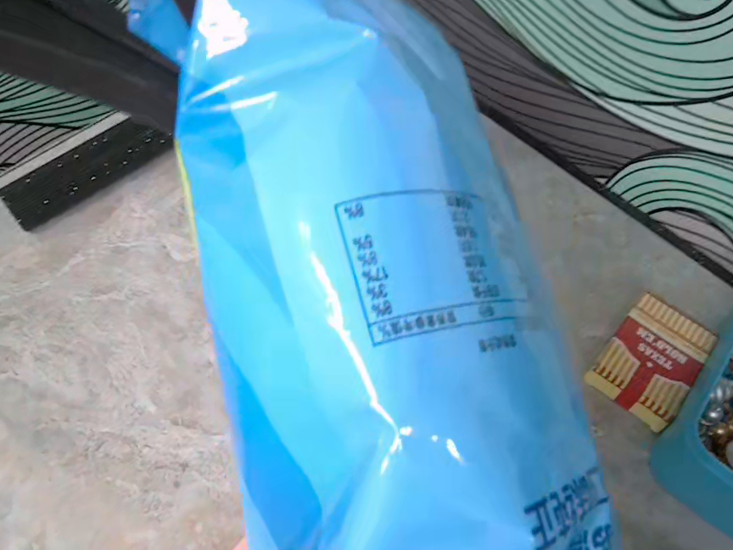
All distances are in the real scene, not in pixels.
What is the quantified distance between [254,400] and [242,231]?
0.028 metres

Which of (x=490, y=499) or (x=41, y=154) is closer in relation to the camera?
(x=490, y=499)

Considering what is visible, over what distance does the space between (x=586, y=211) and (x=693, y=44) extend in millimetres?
145

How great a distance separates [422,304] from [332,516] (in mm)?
36

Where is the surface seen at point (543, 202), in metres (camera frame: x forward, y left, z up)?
(0.565, -0.167, 0.061)

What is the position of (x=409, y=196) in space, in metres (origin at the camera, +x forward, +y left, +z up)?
(0.106, -0.008, 0.013)

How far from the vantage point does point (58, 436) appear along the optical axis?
408 millimetres

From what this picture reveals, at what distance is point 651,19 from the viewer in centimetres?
51.5

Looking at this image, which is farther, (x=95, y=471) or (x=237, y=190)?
(x=95, y=471)

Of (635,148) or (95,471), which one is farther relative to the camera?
(635,148)

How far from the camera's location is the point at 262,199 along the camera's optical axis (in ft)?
0.331

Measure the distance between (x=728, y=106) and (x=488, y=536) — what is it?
0.529 meters

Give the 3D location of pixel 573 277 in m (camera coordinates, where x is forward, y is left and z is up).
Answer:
(0.518, -0.181, -0.005)

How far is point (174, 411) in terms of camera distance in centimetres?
42.0

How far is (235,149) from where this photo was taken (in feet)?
0.345

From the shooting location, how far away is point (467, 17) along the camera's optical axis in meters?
0.635

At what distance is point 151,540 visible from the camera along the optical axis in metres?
0.366

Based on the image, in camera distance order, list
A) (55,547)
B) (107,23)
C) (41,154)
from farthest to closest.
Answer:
(41,154)
(55,547)
(107,23)

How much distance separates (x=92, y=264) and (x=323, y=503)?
474 mm

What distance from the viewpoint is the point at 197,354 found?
450 millimetres

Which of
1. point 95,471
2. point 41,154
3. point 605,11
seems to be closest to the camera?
point 95,471

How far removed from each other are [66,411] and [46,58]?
0.367 m

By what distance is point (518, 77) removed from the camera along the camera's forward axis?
625mm
